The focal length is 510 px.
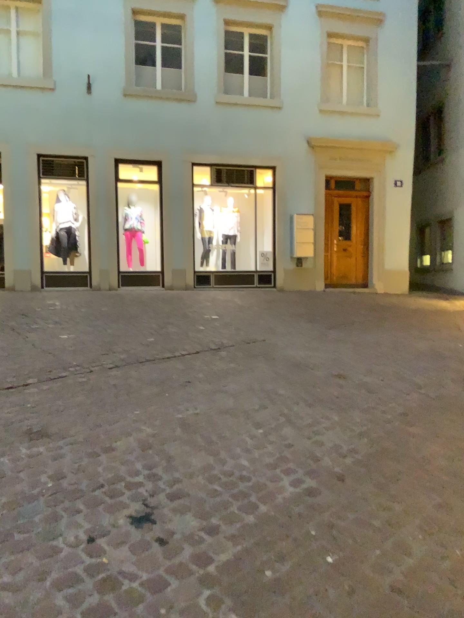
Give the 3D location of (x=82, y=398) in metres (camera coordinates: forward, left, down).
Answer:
(3.58, 1.05, 0.68)

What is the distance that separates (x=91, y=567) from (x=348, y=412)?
2086 millimetres

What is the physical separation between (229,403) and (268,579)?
1.79m

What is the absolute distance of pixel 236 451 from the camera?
2.83 metres

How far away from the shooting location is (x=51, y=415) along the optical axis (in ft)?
10.7

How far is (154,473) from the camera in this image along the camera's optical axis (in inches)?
100

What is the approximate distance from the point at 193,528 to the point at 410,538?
886 mm

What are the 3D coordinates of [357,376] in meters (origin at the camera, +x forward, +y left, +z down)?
(4.31, -1.07, 0.63)

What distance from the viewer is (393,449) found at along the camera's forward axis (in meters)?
2.92

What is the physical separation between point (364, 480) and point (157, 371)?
7.05 feet

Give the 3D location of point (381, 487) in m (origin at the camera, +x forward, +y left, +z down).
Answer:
(2.48, -0.73, 0.90)

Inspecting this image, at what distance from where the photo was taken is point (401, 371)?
4500 millimetres

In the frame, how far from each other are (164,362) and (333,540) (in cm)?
271

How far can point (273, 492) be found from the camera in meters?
2.41

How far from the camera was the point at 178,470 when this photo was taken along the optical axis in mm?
2578

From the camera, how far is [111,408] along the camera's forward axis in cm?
341

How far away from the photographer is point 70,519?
7.02 feet
